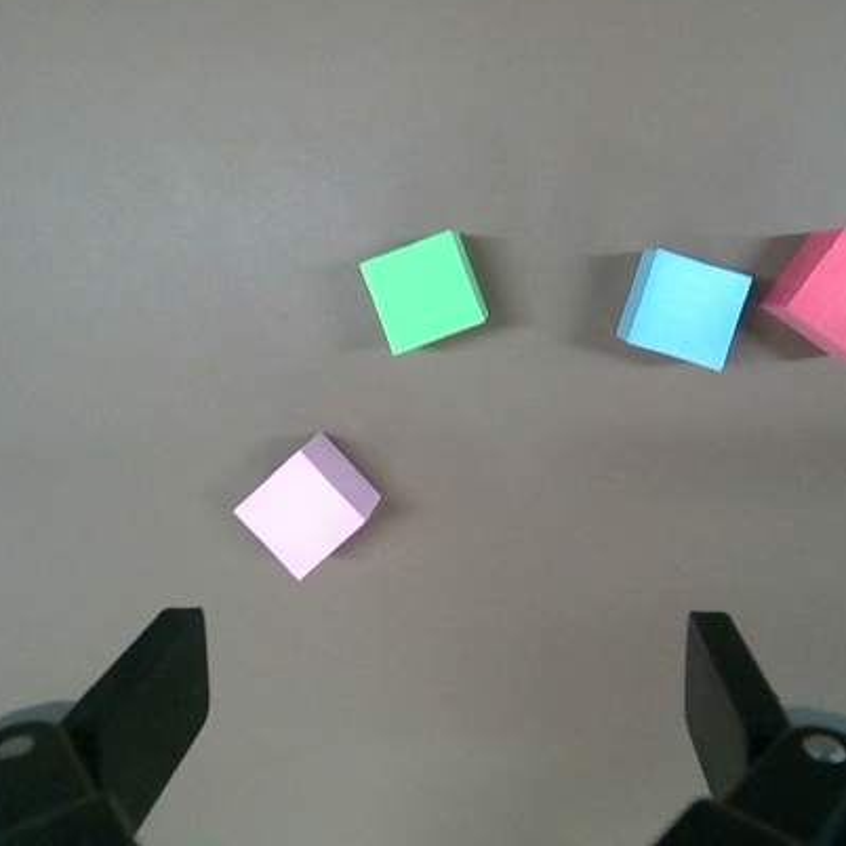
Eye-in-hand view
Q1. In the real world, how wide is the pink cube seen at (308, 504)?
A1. 3.0 inches

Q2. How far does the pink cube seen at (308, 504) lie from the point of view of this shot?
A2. 20.2 inches

